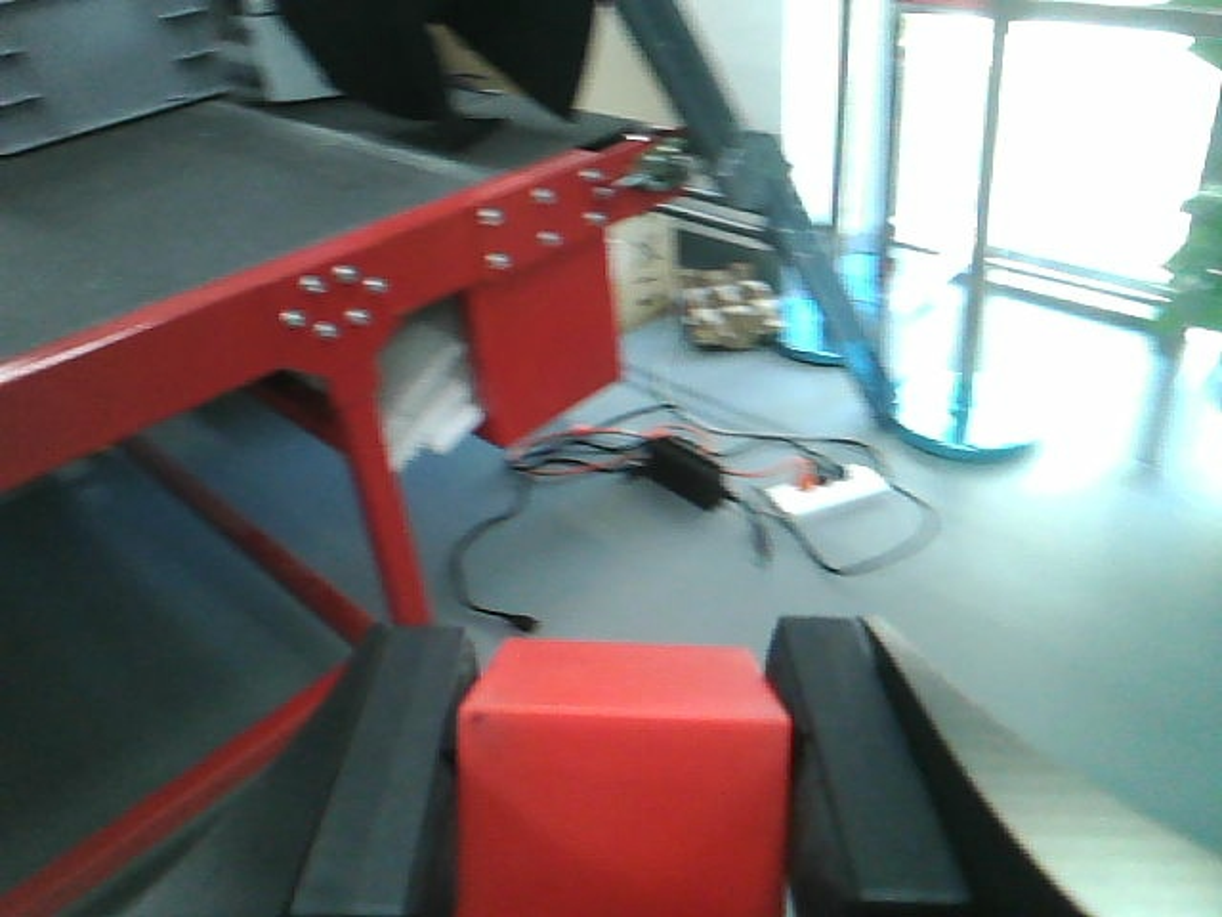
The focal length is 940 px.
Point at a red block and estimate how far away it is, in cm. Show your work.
Position in the image: (625, 765)
Edges: (459, 778), (787, 778)
Size in pixels = 787 − 459 = 328 px
True size ≈ 3.3 cm
Distance from the camera = focal length × true size / size in pixels = 940 × 3.3 / 328 = 9.5 cm
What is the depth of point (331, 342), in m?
0.998
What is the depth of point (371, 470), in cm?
111.2
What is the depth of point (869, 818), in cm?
8.3
